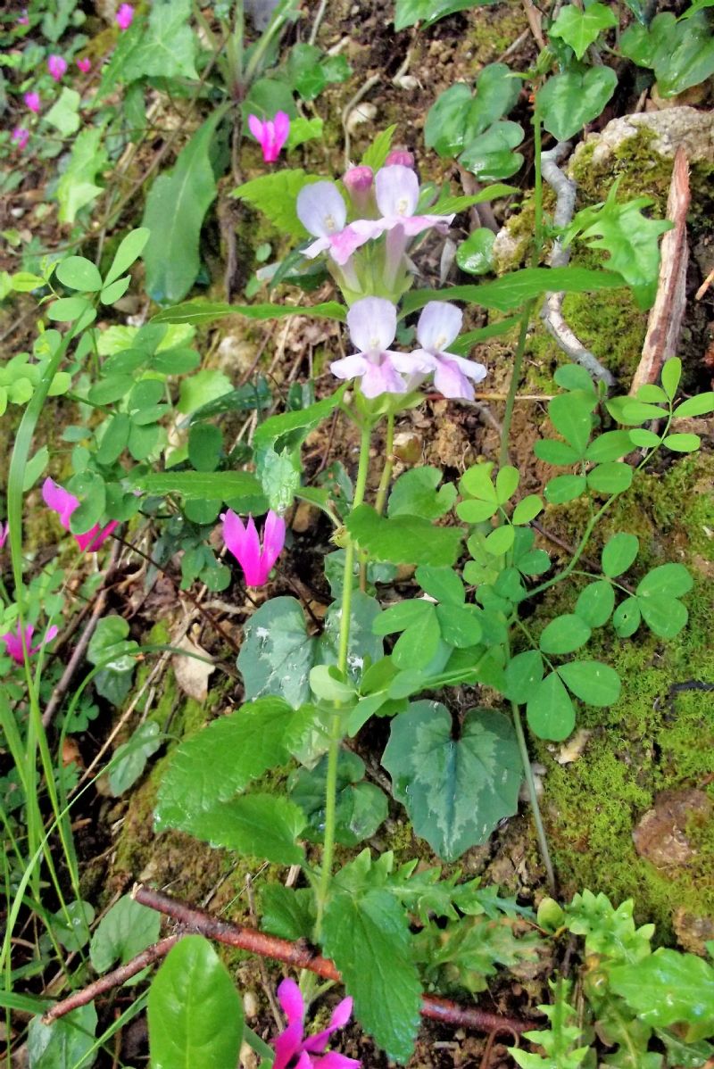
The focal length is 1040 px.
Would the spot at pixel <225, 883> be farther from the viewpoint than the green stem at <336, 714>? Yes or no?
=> yes
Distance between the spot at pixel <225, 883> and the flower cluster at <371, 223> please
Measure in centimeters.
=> 27.2 cm
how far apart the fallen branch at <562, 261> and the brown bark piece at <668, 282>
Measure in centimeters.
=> 5.8 cm
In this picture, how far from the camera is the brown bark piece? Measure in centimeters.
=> 43.0 cm
